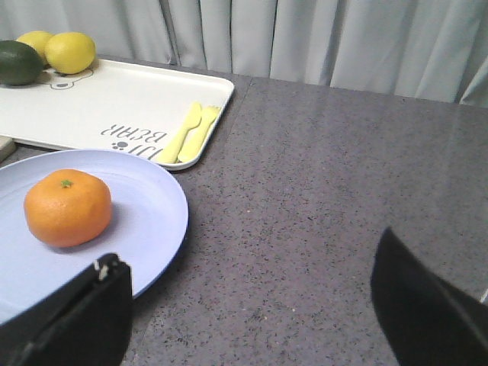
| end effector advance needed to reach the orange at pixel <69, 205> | 19.4 centimetres |
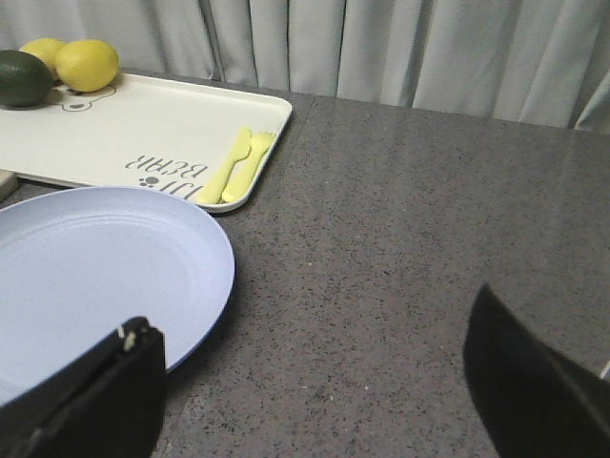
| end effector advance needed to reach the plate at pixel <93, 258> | 25.9 centimetres |
